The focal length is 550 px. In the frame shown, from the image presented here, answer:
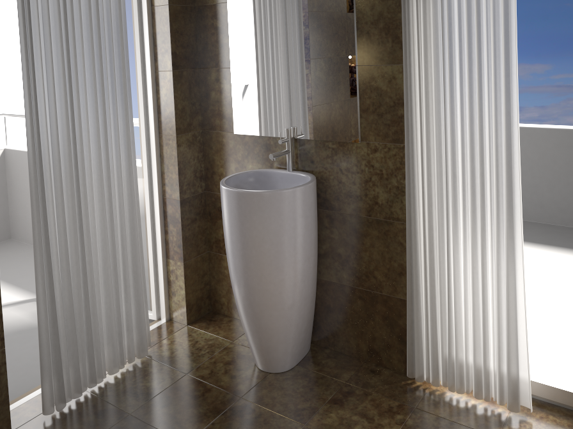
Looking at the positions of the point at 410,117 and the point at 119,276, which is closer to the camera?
the point at 410,117

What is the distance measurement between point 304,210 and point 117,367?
3.87 feet

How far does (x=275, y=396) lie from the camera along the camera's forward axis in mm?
2690

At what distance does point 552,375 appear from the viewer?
2.79m

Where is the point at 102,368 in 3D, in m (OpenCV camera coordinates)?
(-0.86, 0.69, 2.82)

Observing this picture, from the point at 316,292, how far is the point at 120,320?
3.17 feet

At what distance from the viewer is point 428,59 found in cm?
225

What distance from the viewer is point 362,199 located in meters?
2.67

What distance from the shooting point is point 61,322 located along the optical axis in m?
2.57

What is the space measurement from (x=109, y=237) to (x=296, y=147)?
0.99 metres

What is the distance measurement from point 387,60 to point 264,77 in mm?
699

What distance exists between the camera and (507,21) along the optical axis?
202 centimetres

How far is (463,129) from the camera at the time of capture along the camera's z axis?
2263 mm

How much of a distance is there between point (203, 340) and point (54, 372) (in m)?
0.80

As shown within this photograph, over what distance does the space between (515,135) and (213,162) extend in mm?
1649

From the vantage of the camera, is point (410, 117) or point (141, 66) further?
point (141, 66)

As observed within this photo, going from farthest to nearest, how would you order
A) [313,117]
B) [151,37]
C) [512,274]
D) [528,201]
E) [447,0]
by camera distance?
[528,201] → [151,37] → [313,117] → [512,274] → [447,0]

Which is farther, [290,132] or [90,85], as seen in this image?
[290,132]

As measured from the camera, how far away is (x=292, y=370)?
2868 millimetres

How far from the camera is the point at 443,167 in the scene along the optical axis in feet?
7.78

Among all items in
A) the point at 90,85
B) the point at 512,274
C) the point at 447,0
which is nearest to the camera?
the point at 447,0

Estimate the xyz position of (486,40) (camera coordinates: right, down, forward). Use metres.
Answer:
(0.80, -0.68, 2.10)

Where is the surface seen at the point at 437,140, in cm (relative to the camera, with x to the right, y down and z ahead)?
(63, -31, 232)
